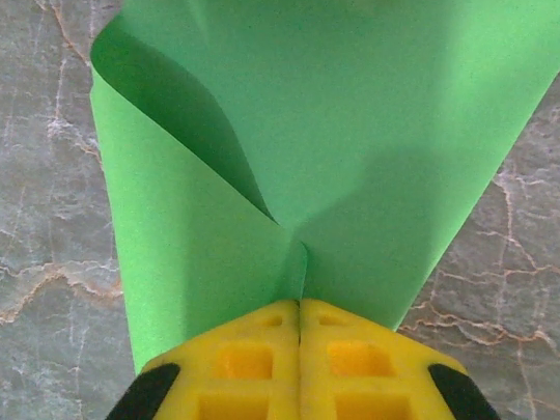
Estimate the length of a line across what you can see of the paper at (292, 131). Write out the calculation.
True span ≈ 11.0 cm
Edges: (103, 162), (546, 90)
Span in pixels = sqrt((546 - 103)^2 + (162 - 90)^2) = 449 px
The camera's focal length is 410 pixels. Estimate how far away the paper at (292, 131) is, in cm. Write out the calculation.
Depth = focal length * true span / span in pixels = 410 * 11.0 / 449 = 10.0 cm
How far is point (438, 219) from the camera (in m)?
0.087
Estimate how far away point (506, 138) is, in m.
0.085
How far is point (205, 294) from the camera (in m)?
0.099
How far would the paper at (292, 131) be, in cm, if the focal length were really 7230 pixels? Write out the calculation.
Depth = focal length * true span / span in pixels = 7230 * 11.0 / 449 = 177.1 cm
